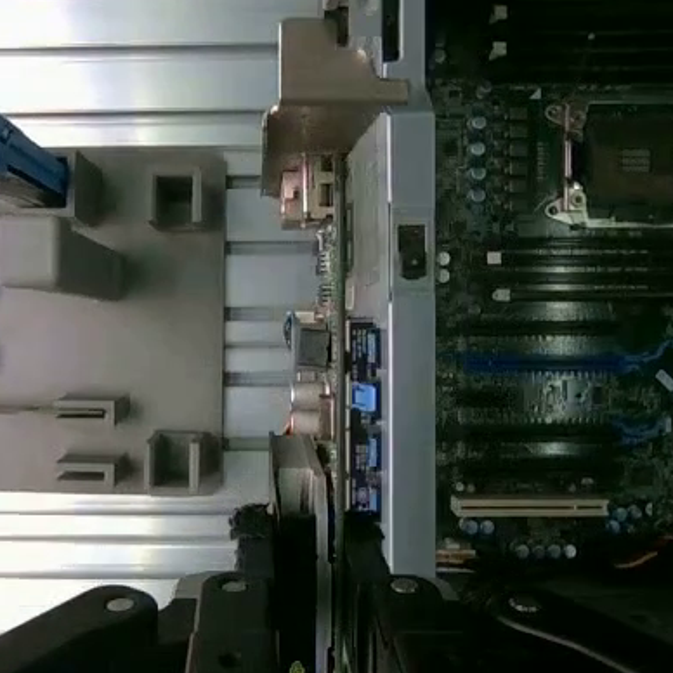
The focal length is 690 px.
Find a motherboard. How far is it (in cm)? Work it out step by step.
Position in the image: (628, 170)
Opposite edges: (626, 14), (626, 561)
Apparent size = 561 - 14 = 547 px
True size ~ 31.1 cm
Distance = focal length * true size / apparent size = 690 * 31.1 / 547 = 39.2 cm
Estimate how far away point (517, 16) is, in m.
0.385
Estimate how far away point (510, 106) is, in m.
0.389
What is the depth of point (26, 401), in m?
0.414
